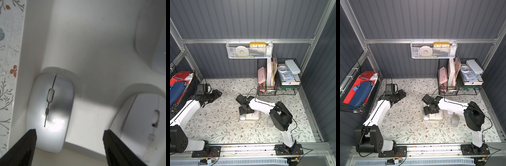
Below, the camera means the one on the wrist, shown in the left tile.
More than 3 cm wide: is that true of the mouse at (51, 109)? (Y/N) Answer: Y
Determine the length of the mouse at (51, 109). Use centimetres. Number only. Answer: 10.0
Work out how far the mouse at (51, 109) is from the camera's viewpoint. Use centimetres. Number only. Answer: 11.2
